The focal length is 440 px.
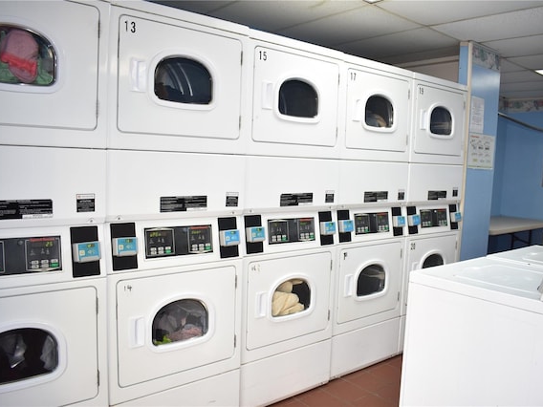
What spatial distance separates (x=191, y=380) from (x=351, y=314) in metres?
1.30

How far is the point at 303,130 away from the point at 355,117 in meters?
0.48

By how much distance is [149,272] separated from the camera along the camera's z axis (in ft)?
7.12

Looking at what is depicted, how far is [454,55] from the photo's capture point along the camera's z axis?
13.9ft

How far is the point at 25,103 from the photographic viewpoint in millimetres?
1798

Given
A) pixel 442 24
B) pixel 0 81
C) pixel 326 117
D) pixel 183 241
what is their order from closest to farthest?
pixel 0 81, pixel 183 241, pixel 326 117, pixel 442 24

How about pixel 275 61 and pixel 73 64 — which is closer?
pixel 73 64

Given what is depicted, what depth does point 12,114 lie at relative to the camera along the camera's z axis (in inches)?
69.9

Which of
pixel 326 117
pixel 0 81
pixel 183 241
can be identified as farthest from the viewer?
pixel 326 117

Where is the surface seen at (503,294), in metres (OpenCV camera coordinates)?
(0.90, 0.35, 1.68)

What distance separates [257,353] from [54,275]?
49.8 inches

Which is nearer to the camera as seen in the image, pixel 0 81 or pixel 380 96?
pixel 0 81

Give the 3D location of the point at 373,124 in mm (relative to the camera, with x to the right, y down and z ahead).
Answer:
(753, -582, 3226)

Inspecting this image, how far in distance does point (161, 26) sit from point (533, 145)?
632 centimetres

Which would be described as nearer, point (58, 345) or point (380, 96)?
point (58, 345)

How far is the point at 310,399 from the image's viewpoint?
2884 mm

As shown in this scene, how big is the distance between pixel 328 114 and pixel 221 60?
84 centimetres

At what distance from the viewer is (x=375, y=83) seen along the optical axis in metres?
3.10

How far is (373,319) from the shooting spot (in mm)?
3339

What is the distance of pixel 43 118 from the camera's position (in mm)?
1840

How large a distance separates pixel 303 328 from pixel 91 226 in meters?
1.51

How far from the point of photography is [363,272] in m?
3.31

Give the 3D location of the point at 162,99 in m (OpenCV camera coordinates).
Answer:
(-0.53, -0.51, 2.16)
